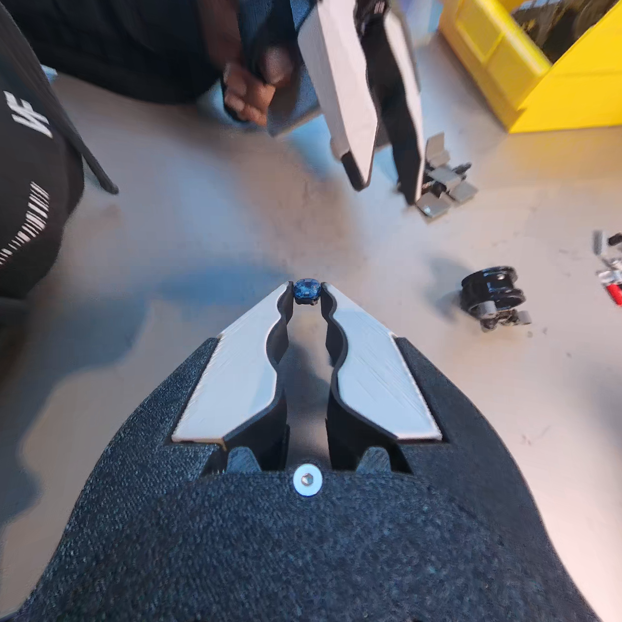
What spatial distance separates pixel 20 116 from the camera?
13.5 cm

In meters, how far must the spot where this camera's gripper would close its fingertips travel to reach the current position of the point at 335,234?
0.06

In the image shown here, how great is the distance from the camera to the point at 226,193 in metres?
0.20

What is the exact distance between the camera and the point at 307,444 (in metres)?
0.14

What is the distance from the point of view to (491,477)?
56mm

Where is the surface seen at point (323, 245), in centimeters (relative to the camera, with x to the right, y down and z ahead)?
(0.9, -4.7, 18.7)

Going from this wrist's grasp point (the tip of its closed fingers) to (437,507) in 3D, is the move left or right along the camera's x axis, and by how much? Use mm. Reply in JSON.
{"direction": "right", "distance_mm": 23}

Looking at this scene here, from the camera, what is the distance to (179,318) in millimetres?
159

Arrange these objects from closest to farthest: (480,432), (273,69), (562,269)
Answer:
1. (480,432)
2. (273,69)
3. (562,269)

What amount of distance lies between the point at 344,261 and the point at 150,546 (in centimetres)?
16.7

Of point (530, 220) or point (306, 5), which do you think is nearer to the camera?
point (306, 5)

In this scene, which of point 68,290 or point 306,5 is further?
point 68,290

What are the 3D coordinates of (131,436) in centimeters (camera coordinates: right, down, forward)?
(-4.3, 3.0, 6.3)

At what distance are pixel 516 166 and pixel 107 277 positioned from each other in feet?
1.11

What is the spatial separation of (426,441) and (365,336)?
4.0 centimetres

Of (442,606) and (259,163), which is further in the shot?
(259,163)

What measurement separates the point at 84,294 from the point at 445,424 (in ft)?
0.66

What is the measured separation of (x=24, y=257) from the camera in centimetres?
13.8

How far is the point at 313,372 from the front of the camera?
6.09 inches

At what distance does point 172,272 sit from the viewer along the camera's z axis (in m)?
0.17

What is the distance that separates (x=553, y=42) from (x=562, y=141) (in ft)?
0.35

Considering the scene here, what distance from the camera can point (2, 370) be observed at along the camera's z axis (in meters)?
0.14

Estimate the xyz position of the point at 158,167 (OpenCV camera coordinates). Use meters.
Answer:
(-0.117, -0.110, 0.200)

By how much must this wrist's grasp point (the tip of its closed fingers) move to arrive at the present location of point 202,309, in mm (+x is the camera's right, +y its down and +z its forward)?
(-68, 14, 10)

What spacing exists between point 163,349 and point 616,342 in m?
0.30

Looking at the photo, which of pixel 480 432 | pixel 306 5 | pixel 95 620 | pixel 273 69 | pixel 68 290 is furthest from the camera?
pixel 68 290

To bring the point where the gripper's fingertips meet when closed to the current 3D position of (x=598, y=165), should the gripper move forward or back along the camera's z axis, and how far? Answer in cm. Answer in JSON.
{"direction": "forward", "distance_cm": 9.1}
